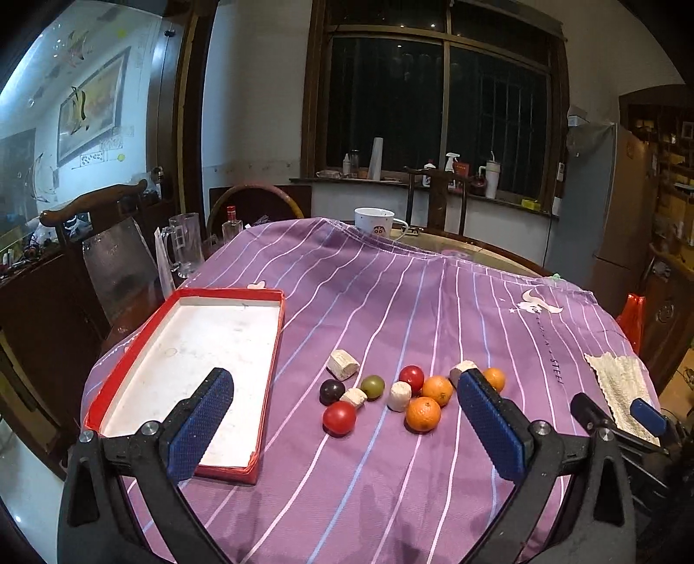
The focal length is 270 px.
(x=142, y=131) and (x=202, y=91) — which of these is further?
(x=202, y=91)

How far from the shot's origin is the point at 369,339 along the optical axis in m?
0.360

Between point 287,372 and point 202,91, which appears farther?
point 202,91

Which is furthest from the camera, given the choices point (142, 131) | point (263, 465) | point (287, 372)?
point (142, 131)

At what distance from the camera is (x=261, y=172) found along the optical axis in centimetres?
163.2

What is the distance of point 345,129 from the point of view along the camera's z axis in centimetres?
153.2

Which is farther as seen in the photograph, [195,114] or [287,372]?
[195,114]

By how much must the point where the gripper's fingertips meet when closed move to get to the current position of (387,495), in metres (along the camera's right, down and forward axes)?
(0.035, 0.136, 0.046)

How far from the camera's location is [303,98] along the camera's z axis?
1.376 metres

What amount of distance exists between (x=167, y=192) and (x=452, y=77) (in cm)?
197.3

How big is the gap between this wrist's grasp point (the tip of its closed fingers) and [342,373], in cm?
17.2

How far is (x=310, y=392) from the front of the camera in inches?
10.95

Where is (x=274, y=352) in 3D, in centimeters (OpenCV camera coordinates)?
(-8.3, 6.9, 29.8)

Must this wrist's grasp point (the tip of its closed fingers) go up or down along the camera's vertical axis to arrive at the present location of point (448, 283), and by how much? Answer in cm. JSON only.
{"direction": "up", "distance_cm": 5.5}

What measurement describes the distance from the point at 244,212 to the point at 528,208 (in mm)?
1990

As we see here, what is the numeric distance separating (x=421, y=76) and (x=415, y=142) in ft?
1.675

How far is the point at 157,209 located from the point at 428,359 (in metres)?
1.516

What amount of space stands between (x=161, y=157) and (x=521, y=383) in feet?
6.066

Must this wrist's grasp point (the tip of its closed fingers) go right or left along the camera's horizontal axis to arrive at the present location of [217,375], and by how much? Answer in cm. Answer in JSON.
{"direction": "left", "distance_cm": 5.1}

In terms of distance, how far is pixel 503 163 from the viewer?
1486mm

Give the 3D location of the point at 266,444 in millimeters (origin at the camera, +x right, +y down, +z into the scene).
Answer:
(-74, 142, 214)

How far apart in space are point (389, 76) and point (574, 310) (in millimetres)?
1737

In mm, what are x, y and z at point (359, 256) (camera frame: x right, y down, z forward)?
(31, -87, 632)

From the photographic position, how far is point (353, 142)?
1.567m

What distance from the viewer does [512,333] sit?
1.255 feet

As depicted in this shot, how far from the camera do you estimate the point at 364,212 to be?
2.092 feet

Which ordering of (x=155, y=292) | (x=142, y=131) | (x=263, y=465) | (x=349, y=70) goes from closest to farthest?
(x=263, y=465), (x=155, y=292), (x=142, y=131), (x=349, y=70)
